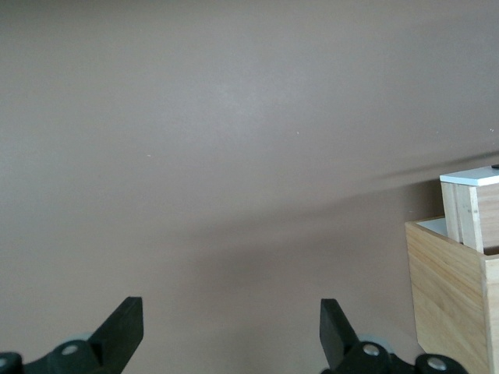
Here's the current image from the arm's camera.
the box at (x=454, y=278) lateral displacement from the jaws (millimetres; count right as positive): +325
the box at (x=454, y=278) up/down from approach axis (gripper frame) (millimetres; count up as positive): -101
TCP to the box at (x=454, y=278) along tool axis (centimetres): 29.3
